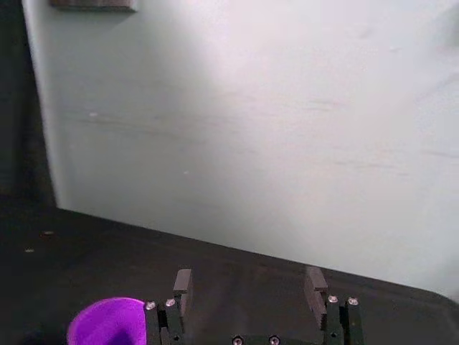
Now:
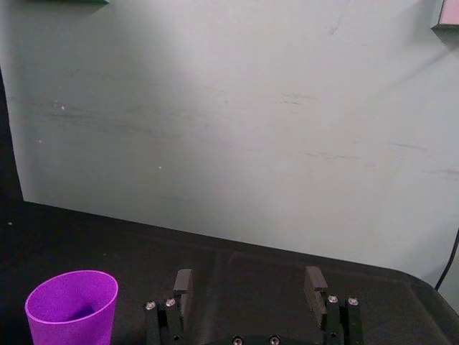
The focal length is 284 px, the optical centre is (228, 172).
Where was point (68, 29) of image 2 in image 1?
[99, 38]
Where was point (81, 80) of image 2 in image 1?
[111, 87]
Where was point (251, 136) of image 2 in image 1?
[278, 142]
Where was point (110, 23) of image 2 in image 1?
[139, 31]
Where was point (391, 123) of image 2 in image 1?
[427, 131]
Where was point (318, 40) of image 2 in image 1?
[350, 44]
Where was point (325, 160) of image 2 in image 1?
[355, 168]
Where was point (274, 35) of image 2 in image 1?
[303, 40]
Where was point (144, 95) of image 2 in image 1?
[171, 101]
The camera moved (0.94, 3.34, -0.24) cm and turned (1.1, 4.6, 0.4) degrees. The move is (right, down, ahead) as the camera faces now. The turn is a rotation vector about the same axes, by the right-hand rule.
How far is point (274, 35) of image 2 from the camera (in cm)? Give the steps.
Match in image 1: (303, 40)
Lens distortion: small
Without the rotation = (303, 40) rotated by (-1.1, -4.6, -0.4) degrees = (278, 48)
Shift in y = 48 - 35 = 13 px
Pixels from centre = 48 - 172 = -124 px
Depth = (focal length * move down - pixels from centre * move ahead) / shift = (284 * 3.34 - (-124) * (-0.24)) / 13 = (948.56 - 29.76) / 13 = 918.8 / 13 = 70.7 cm
